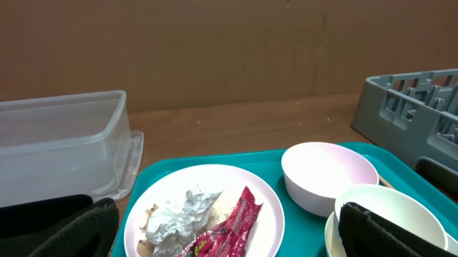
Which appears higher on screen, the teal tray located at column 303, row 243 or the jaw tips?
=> the jaw tips
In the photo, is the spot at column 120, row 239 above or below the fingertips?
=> below
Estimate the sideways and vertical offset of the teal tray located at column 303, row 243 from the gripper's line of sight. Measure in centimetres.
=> 8.4 centimeters to the right, then 16.1 centimeters down
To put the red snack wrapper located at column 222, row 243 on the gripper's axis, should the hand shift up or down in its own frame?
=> down
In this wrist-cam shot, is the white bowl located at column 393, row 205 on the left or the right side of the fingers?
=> right
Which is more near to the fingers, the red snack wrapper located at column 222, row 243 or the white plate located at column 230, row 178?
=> the red snack wrapper
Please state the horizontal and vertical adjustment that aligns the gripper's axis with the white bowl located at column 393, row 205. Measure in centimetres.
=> 14.6 centimeters to the right, then 7.9 centimeters down
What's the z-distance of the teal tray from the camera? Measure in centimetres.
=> 26.3 centimeters
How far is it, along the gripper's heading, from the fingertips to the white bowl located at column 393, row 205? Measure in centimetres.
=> 8.3 centimeters
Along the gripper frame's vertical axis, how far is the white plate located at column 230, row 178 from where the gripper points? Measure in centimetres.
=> 14.5 centimeters down
